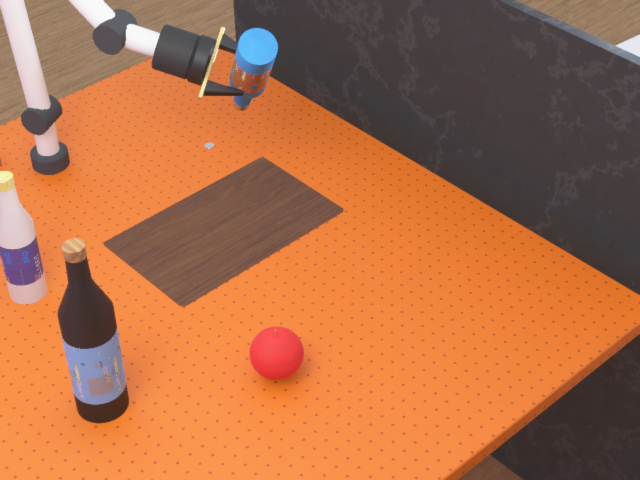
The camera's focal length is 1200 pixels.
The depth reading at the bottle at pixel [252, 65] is 5.9 feet.
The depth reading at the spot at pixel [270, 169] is 7.2 feet.
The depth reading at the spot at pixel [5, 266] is 6.2 feet.
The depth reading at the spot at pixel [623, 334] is 6.1 feet.
